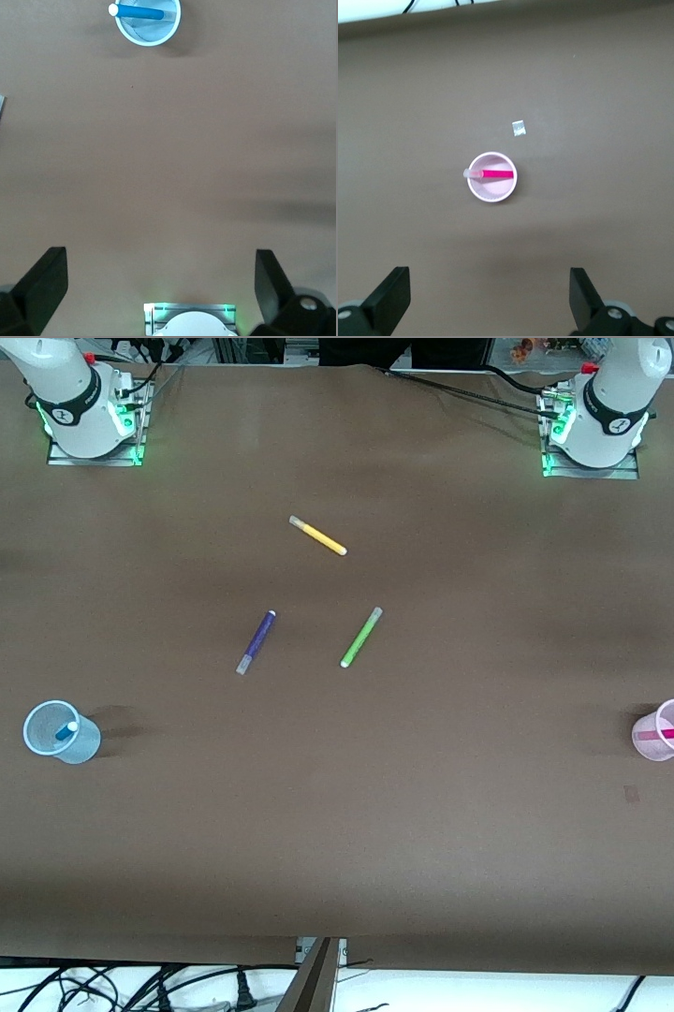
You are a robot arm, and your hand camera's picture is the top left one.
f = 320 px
From the current fingertip position, the marker at (140,13) is reached by moving 5.0 cm left, 20.2 cm up and 31.5 cm forward.
The camera sees the cup at (148,32) at a depth of 53.3 cm.
The planar move that aligns the end effector with the cup at (148,32) is 4.8 cm left and 19.2 cm up.
